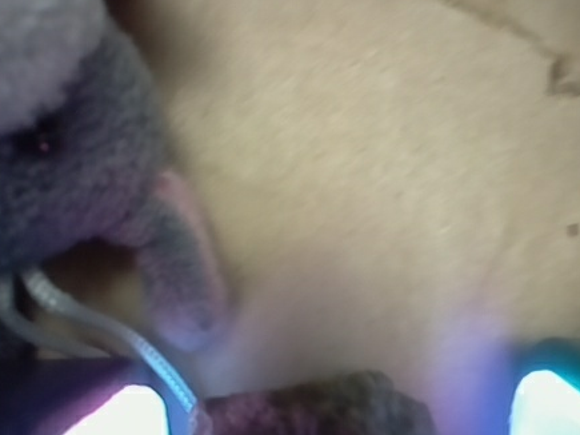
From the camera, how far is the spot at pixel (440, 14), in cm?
6.0 centimetres.

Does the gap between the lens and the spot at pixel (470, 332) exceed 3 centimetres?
Yep.

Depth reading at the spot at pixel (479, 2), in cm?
6.0 centimetres.

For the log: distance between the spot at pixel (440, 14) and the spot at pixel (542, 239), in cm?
3.4 centimetres.

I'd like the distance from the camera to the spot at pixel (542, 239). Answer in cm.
5.8 centimetres.

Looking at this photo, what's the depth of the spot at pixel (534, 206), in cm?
5.8 centimetres.

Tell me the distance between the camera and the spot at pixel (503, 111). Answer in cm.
5.9 centimetres.

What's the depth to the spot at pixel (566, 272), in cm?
5.7 centimetres.

